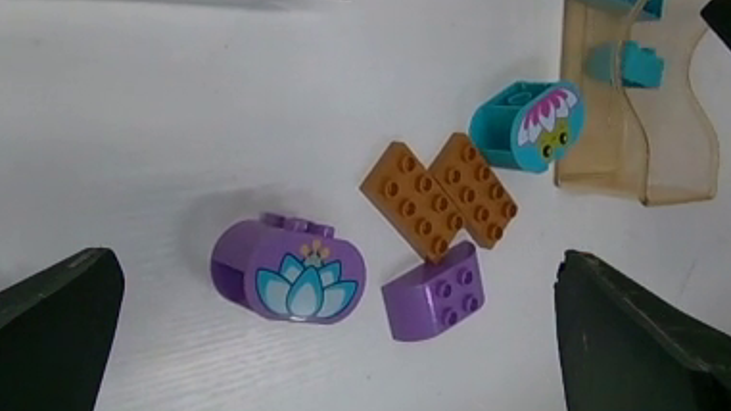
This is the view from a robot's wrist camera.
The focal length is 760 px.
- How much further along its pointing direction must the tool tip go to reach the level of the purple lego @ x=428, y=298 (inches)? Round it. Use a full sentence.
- For the fingertips to be even with the purple lego @ x=428, y=298, the arm must advance 5 inches.
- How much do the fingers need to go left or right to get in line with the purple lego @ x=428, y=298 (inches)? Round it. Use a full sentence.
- Taken left-right from the claw, the purple lego @ x=428, y=298 is located 2 inches to the right.
